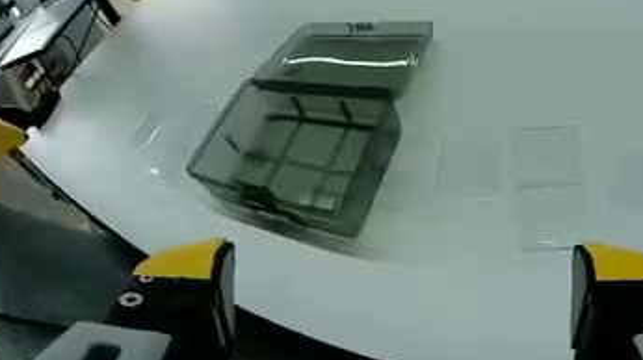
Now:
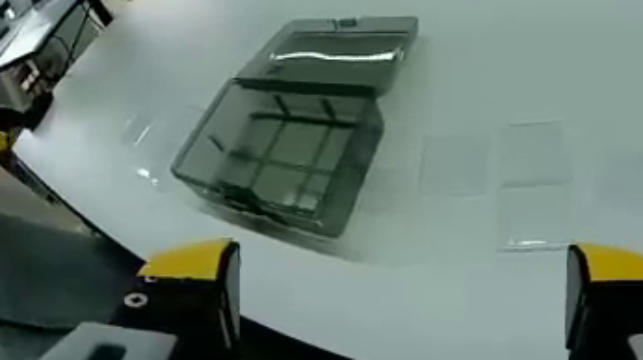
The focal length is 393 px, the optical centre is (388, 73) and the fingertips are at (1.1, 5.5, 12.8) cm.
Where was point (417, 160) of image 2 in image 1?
[434, 162]
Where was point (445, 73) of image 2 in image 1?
[457, 77]
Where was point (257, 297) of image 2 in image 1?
[272, 295]
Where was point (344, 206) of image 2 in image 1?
[363, 207]
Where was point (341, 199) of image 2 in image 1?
[359, 200]
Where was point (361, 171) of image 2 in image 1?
[379, 172]
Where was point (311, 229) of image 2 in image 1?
[329, 229]
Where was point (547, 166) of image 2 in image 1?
[562, 168]
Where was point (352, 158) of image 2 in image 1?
[370, 160]
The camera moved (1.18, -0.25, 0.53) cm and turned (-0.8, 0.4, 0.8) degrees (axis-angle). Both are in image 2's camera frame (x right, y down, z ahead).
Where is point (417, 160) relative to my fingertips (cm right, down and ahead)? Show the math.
In image 1: (434, 162)
Lens distortion: too large to triangulate
Estimated depth ≈ 30.6 cm
Right of the camera = (x - centre x) × depth / focal length = (417 - 388) × 30.6 / 393 = 2.3 cm
Down from the camera = (y - centre y) × depth / focal length = (160 - 73) × 30.6 / 393 = 6.8 cm
Offset = (right, down, depth) - fingertips = (2.3, 6.8, 30.6) - (1.1, 5.5, 12.8) = (1.2, 1.3, 17.8) cm
If I closed now, would that point be between the fingertips? no
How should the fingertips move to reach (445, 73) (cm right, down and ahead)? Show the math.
In image 1: (457, 77)
Lens distortion: small
Without the rotation = (457, 77) rotated by (0.8, -0.4, -0.8) degrees = (454, 71)
Shift in x = 454 - 445 = 9 px, too small to triangulate
Estimated depth ≈ 36.8 cm
Right of the camera = (x - centre x) × depth / focal length = (445 - 388) × 36.8 / 393 = 5.3 cm
Down from the camera = (y - centre y) × depth / focal length = (73 - 73) × 36.8 / 393 = 0.0 cm
Offset = (right, down, depth) - fingertips = (5.3, 0.0, 36.8) - (1.1, 5.5, 12.8) = (4.2, -5.5, 24.0) cm
If I closed now, would that point be between the fingertips? no
